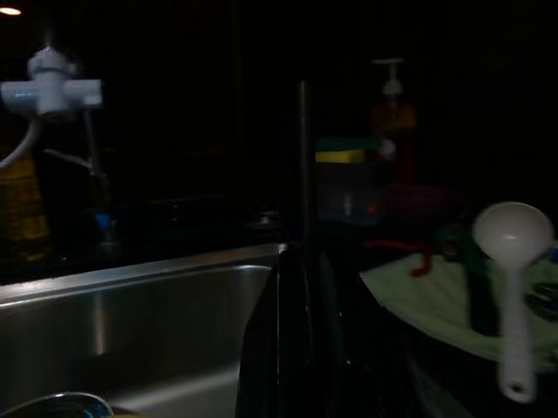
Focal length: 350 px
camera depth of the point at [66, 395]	46.6 centimeters
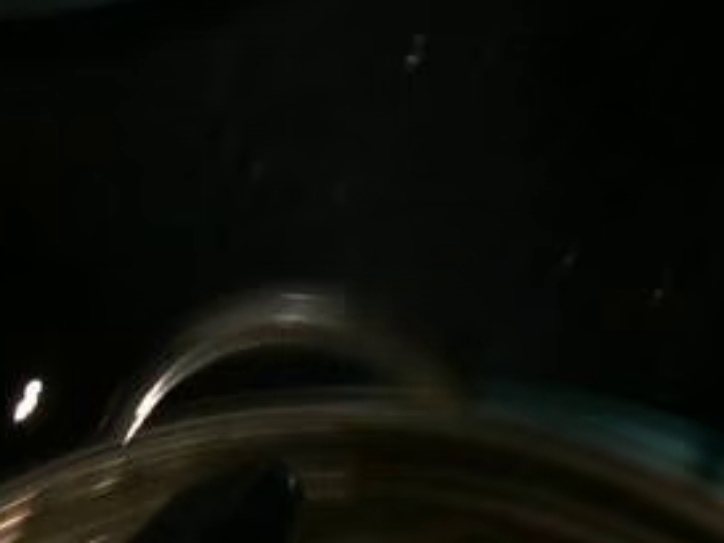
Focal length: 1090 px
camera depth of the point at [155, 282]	24.2 centimeters
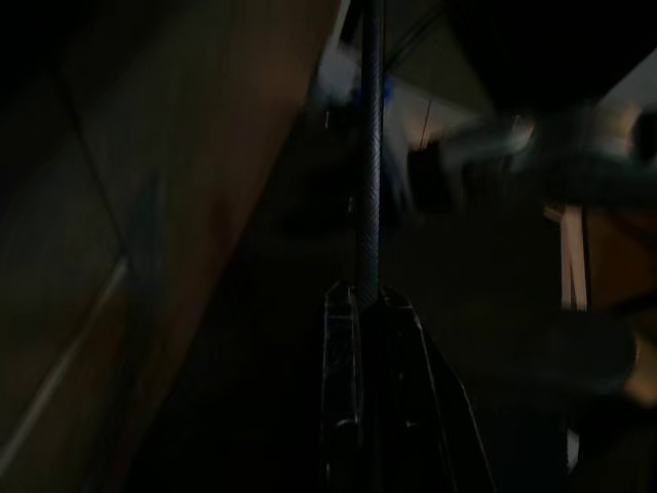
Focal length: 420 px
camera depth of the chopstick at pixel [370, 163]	10.4 centimeters
